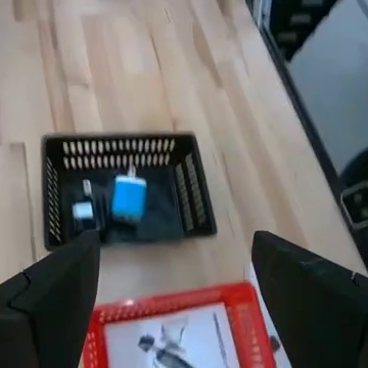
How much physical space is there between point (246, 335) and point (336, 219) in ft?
0.70

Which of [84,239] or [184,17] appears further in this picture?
[184,17]

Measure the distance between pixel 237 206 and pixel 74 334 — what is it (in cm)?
34.1

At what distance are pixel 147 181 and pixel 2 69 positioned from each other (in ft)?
0.76

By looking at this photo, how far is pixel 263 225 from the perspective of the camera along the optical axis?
1.326 ft

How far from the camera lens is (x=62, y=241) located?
1.034 feet

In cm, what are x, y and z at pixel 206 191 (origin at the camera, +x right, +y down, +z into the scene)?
(2.1, 0.8, 33.2)

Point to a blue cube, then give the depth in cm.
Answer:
[128,197], 32.2 cm

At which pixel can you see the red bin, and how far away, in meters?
[175, 329], 0.305 meters

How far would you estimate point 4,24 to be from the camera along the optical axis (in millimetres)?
420

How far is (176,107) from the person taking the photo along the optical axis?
0.45m

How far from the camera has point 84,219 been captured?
0.31 meters

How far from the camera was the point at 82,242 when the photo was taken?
9.2 centimetres

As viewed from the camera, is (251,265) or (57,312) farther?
(251,265)

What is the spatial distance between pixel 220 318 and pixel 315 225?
0.608ft

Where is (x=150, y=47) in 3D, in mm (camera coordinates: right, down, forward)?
(-49, -199, 481)

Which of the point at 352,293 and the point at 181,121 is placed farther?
the point at 181,121

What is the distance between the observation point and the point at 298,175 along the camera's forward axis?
45.7 cm

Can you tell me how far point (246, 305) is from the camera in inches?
12.12
